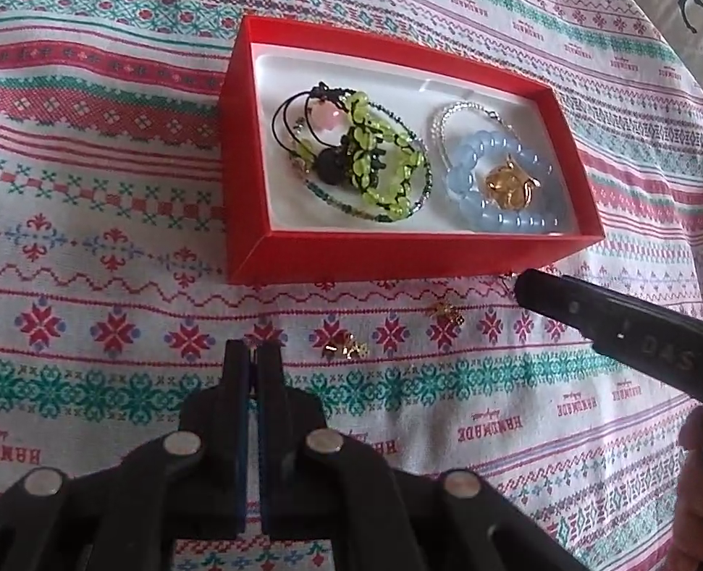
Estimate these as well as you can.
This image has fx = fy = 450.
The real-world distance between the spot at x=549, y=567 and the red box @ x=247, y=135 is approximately 14.6 cm.
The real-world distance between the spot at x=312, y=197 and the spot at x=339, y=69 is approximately 6.6 cm.
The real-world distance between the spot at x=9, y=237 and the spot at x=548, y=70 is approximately 41.6 cm.
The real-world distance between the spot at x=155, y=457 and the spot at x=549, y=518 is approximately 21.1 cm.
